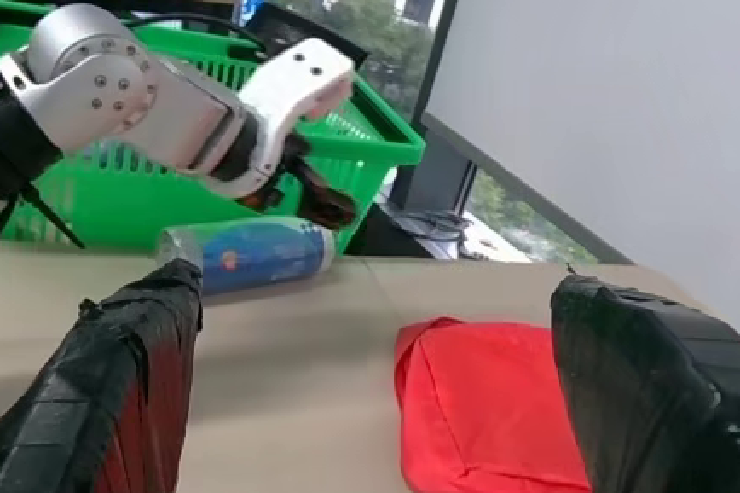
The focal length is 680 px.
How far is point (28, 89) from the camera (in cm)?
32.2
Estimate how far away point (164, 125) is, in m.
0.368
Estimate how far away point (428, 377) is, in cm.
46.1
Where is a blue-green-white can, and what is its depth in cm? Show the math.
Pixel: (246, 255)
Endpoints: (242, 220), (249, 288)
Size in the image = √((249 - 242)² + (288 - 220)²) = 68 px
Physical size ≈ 5.6 cm
Distance = focal length · physical size / size in the image = 680 · 5.6 / 68 = 56.0 cm
